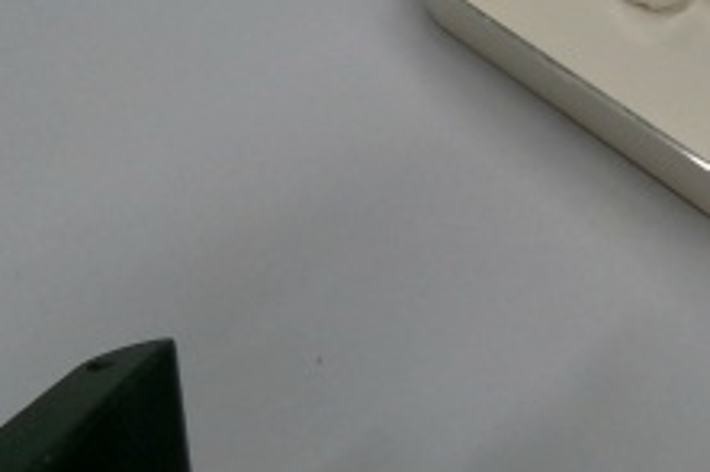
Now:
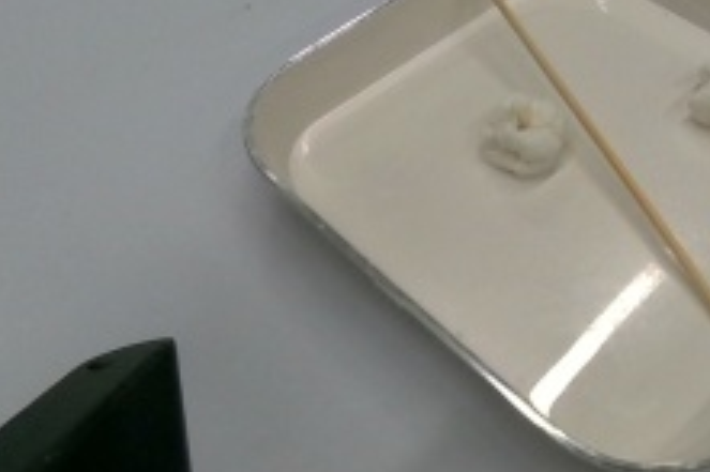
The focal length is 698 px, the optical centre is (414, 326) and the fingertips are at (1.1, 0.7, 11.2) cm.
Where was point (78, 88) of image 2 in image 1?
out of view
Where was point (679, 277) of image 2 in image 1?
out of view
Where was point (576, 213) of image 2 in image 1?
[708, 41]
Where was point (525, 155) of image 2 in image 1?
out of view
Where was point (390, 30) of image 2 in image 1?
out of view
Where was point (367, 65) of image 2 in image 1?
out of view
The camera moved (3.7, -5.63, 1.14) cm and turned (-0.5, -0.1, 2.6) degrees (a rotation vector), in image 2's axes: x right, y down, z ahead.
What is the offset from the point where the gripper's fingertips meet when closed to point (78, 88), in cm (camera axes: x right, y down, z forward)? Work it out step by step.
Same point in image 1: out of view, so can't triangulate
Estimated depth ≈ 21.4 cm
Right of the camera = (x − centre x) × depth ÷ focal length = (78 − 414) × 21.4 ÷ 698 = -10.3 cm
Down from the camera = (y − centre y) × depth ÷ focal length = (88 − 326) × 21.4 ÷ 698 = -7.3 cm
From the fingertips = (right, down, depth) − fingertips = (-10.3, -7.3, 21.4) − (1.1, 0.7, 11.2) = (-11.4, -8.0, 10.2) cm
Would the fingertips close on that exact spot? no
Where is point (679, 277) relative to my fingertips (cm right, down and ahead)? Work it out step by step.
Same point in image 1: out of view, so can't triangulate
Estimated depth ≈ 17.2 cm
Right of the camera = (x − centre x) × depth ÷ focal length = (679 − 414) × 17.2 ÷ 698 = 6.5 cm
Down from the camera = (y − centre y) × depth ÷ focal length = (277 − 326) × 17.2 ÷ 698 = -1.2 cm
From the fingertips = (right, down, depth) − fingertips = (6.5, -1.2, 17.2) − (1.1, 0.7, 11.2) = (5.4, -1.9, 6.0) cm
Would the fingertips close on that exact spot? no
